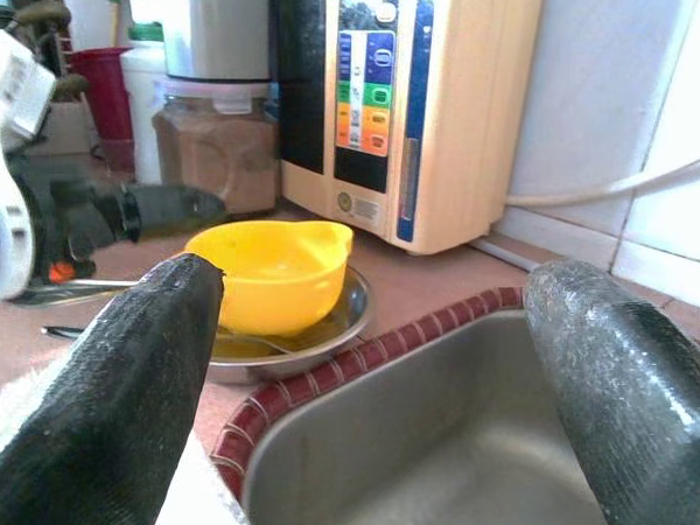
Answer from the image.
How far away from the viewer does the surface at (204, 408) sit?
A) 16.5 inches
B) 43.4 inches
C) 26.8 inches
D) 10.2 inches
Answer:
D)
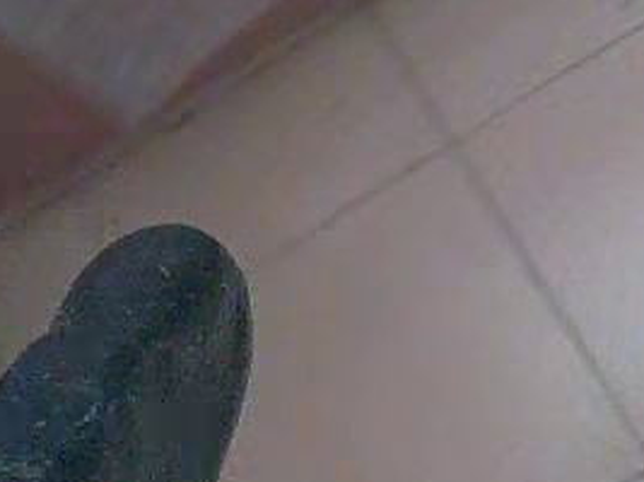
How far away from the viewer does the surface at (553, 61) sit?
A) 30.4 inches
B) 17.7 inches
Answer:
A)
